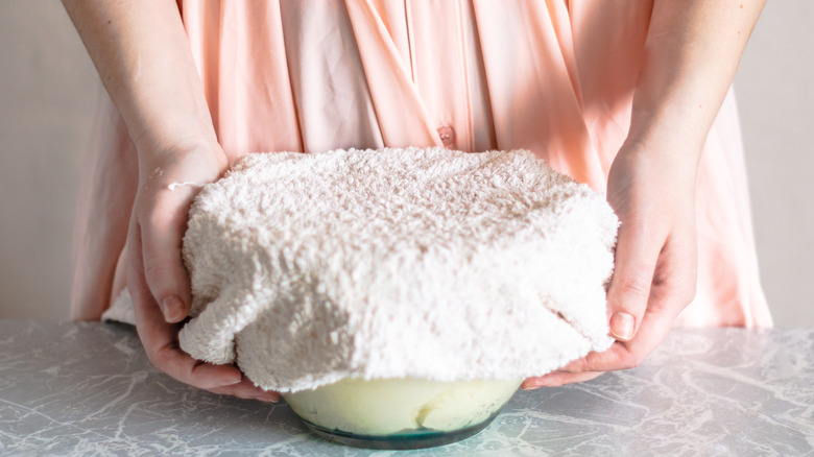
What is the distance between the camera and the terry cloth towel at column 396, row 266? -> About 21.0 inches.
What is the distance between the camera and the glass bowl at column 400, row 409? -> About 23.7 inches.
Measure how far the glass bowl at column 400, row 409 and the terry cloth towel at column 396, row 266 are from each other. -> About 4.2 inches.
